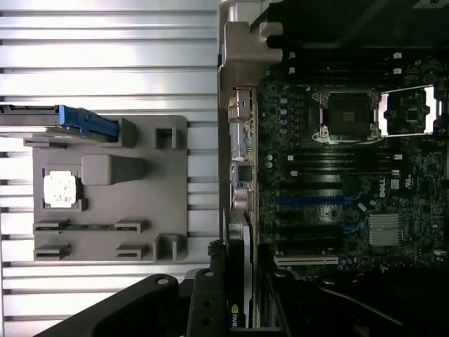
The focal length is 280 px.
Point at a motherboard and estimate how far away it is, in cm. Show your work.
Location: (349, 137)
Endpoints: (350, 58), (350, 269)
Size in the image = 269 - 58 = 211 px
Physical size ≈ 29.5 cm
Distance from the camera = focal length · physical size / size in the image = 280 · 29.5 / 211 = 39.1 cm
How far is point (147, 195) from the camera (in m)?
0.394
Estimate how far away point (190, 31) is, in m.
0.391
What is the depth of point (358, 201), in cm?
38.5
